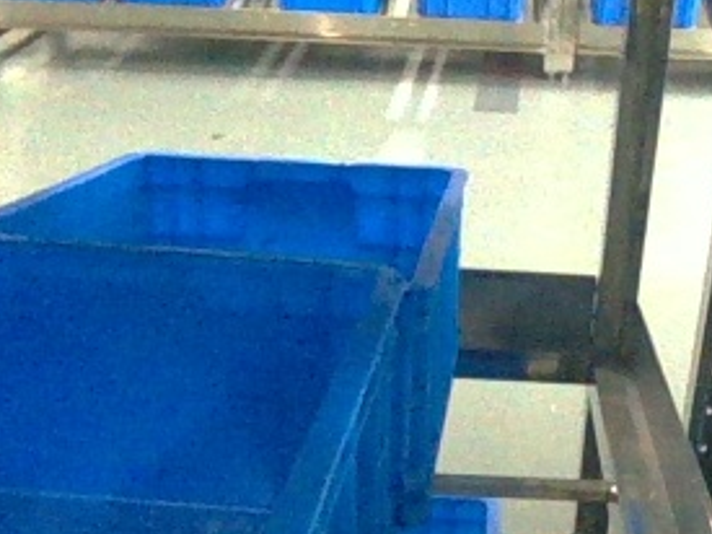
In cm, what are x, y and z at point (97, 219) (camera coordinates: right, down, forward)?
(-21.8, -3.9, 93.5)

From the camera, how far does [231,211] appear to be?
1043 millimetres

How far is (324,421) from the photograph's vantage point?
413mm

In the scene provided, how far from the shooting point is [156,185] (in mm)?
1045

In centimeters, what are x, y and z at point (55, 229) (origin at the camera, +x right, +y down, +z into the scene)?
(-23.2, -2.7, 86.0)

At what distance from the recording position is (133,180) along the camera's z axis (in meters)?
1.015

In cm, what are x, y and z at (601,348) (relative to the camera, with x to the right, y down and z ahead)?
(24.2, 8.1, 99.8)

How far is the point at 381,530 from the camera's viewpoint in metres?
0.500

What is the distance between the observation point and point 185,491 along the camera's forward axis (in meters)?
0.627

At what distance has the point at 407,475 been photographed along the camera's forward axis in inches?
23.22

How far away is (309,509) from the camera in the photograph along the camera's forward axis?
1.169 feet

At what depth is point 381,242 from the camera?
1.035 meters
